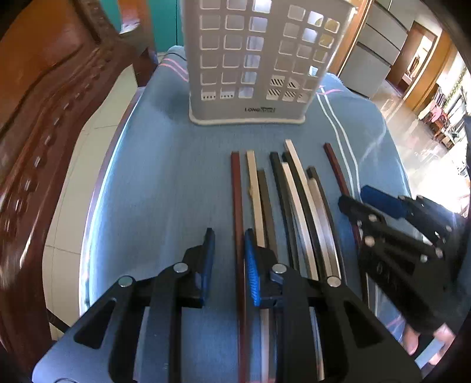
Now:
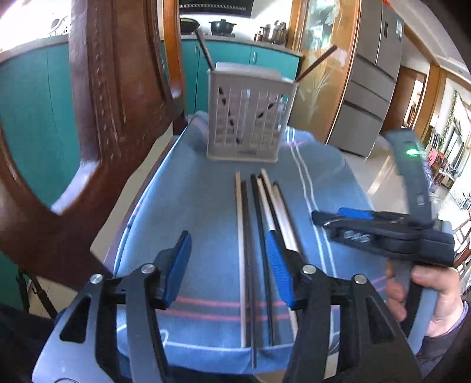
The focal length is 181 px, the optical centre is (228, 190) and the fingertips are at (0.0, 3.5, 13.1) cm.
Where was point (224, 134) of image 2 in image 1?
[219, 82]
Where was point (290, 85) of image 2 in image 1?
[347, 4]
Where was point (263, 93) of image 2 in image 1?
[297, 11]
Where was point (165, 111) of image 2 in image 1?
[104, 59]
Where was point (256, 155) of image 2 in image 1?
[274, 112]
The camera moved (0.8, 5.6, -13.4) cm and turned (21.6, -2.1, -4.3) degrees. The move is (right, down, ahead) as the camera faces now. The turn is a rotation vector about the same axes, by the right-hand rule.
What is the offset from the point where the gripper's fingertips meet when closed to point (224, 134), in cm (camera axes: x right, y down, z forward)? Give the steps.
Same point in image 1: (219, 82)
Lens distortion: too large to triangulate
Estimated depth ≈ 29.4 cm
Right of the camera ≈ -0.6 cm
Down from the camera ≈ -9.3 cm
From the fingertips = (right, down, depth) - fingertips = (-0.6, -9.3, 29.4) - (0.0, 3.5, 13.1) = (-0.6, -12.8, 16.3) cm
Between the fingers? no
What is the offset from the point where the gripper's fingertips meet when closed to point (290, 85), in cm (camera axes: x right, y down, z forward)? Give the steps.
Same point in image 1: (347, 4)
Lens distortion: too large to triangulate
Estimated depth ≈ 23.5 cm
Right of the camera ≈ 9.6 cm
Down from the camera ≈ -16.2 cm
From the fingertips = (right, down, depth) - fingertips = (9.6, -16.2, 23.5) - (0.0, 3.5, 13.1) = (9.6, -19.7, 10.4) cm
Between the fingers? no
